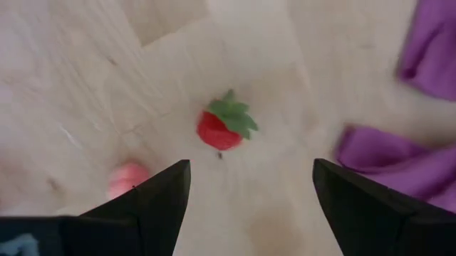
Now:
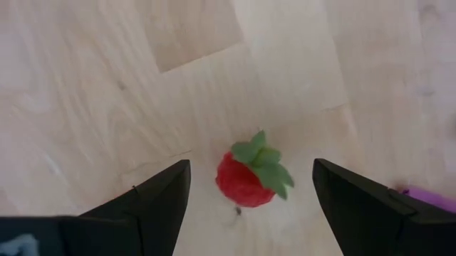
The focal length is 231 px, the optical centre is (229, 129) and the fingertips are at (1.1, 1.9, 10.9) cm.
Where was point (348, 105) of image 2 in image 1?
[301, 63]
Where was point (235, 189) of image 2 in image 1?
[214, 138]
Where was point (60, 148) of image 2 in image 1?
[68, 117]
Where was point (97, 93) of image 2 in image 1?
[91, 68]
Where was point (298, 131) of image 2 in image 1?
[261, 87]
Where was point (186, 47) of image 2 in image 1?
[161, 23]
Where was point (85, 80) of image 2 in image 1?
[79, 58]
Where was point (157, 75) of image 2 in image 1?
[139, 49]
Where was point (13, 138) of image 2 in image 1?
[29, 113]
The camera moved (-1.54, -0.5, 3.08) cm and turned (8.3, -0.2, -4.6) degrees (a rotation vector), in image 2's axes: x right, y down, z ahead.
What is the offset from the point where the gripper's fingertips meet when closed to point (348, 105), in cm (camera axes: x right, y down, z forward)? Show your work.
Match in image 1: (301, 63)
Lens distortion: small
With the camera's turn undone = (301, 63) rotated by (-8.3, 0.2, 4.6) degrees = (303, 104)
Parallax in x = 303 - 348 = -45 px
Pixels from centre = 303 - 229 = 74 px
Depth = (focal length * move right - pixels from centre * move ahead) / parallax = (231 * (-1.54) - 74 * 3.08) / (-45) = (-355.74 - 227.92) / (-45) = -583.66 / (-45) = 13.0 cm
Right of the camera = (x - centre x) * depth / focal length = (348 - 229) * 13.0 / 231 = 6.7 cm
Down from the camera = (y - centre y) * depth / focal length = (105 - 129) * 13.0 / 231 = -1.4 cm
Offset = (right, down, depth) - fingertips = (6.7, -1.4, 13.0) - (1.1, 1.9, 10.9) = (5.6, -3.3, 2.1) cm
Between the fingers? no
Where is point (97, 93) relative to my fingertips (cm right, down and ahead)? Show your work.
Match in image 1: (91, 68)
Lens distortion: small
With the camera's turn undone = (91, 68) rotated by (-8.3, 0.2, 4.6) degrees = (100, 92)
Parallax in x = 100 - 97 = 3 px, too small to triangulate
Depth by eye ~ 12.7 cm
Right of the camera = (x - centre x) * depth / focal length = (97 - 229) * 12.7 / 231 = -7.3 cm
Down from the camera = (y - centre y) * depth / focal length = (93 - 129) * 12.7 / 231 = -2.0 cm
Offset = (right, down, depth) - fingertips = (-7.3, -2.0, 12.7) - (1.1, 1.9, 10.9) = (-8.4, -3.9, 1.8) cm
Between the fingers? no
